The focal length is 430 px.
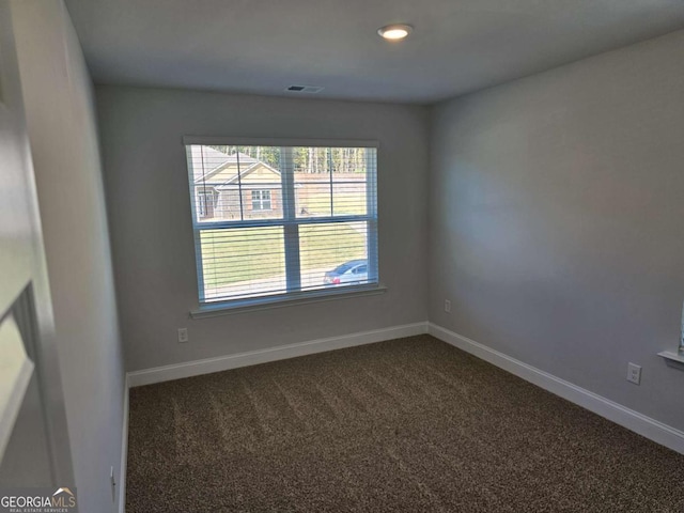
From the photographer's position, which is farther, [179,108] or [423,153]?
[423,153]

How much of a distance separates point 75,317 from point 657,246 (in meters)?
2.86

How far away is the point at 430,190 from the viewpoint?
14.2 ft

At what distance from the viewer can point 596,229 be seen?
2.78 metres

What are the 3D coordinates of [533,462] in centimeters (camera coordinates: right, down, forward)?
(107, 115, 240)

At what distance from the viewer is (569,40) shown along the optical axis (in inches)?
92.8

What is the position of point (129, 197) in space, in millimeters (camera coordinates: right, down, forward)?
(-1607, -449, 3262)

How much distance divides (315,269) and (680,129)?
2.80m

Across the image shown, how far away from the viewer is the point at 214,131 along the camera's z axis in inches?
136

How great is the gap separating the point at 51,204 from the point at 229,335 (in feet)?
9.11

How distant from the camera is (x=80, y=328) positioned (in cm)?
134

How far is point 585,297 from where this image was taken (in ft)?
9.52

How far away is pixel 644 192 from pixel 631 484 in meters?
1.59

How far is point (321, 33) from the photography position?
7.10 feet

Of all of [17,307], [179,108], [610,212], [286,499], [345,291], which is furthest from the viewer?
[345,291]

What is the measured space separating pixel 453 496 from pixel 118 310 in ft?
8.42

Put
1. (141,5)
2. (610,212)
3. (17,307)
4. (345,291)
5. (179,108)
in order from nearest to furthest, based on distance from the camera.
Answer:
(17,307) < (141,5) < (610,212) < (179,108) < (345,291)

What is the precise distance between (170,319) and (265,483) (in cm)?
172

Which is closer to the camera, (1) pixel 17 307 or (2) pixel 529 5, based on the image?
(1) pixel 17 307

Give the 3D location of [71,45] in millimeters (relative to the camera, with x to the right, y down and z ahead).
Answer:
(-1142, -889, 1814)

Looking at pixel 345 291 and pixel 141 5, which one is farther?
pixel 345 291

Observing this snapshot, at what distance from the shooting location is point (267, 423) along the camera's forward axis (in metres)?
2.87

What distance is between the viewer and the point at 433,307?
176 inches
